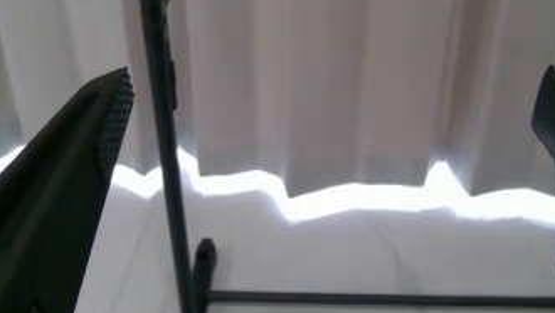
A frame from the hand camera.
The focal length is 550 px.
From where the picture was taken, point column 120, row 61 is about 108 cm away.
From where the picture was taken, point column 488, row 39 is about 101 cm away.
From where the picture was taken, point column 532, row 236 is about 114 cm away.
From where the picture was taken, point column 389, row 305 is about 101 cm away.
